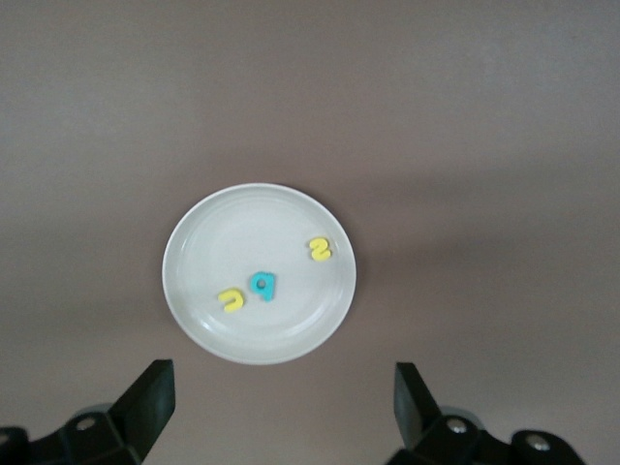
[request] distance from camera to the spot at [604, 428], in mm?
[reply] 489 millimeters.
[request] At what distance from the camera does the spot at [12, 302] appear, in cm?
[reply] 40.3 centimeters.
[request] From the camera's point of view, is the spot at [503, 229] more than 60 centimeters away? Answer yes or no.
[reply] No.
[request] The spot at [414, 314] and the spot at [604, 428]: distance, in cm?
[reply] 31.6 centimeters.
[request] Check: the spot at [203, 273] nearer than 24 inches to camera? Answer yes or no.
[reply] Yes.
